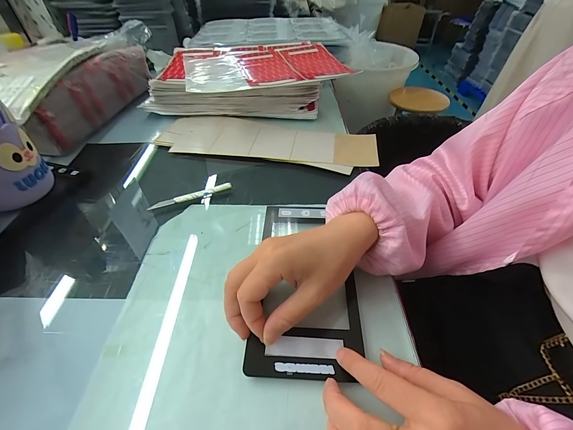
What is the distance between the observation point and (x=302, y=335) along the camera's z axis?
239mm

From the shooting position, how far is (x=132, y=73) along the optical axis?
0.583m

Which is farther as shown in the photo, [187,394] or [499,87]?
[499,87]

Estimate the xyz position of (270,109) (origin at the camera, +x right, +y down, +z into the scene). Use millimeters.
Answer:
(-31, -200, 523)

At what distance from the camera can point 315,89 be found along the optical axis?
0.511 m

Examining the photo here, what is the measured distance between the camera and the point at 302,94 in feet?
1.672

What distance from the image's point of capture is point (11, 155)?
33.1cm

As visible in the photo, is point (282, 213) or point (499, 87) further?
point (499, 87)

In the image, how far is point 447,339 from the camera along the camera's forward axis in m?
0.394

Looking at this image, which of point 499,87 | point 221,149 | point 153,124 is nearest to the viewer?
point 221,149

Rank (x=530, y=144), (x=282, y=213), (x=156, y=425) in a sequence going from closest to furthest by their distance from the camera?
(x=156, y=425) → (x=530, y=144) → (x=282, y=213)

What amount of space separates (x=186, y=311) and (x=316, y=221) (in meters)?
0.176

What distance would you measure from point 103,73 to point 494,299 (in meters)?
0.743

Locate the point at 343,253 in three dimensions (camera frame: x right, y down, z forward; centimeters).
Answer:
(4.7, 3.1, 22.7)

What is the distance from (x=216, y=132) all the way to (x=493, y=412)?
493 millimetres

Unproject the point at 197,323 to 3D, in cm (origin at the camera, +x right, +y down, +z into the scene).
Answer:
(-8.3, 10.2, 25.9)

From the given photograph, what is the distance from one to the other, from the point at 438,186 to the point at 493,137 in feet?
0.224

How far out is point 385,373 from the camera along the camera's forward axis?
18.9cm

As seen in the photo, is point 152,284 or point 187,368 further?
point 152,284

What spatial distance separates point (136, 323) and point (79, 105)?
0.432 m

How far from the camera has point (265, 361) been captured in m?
0.229

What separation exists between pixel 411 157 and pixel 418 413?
97.9 centimetres

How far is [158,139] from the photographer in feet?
1.588
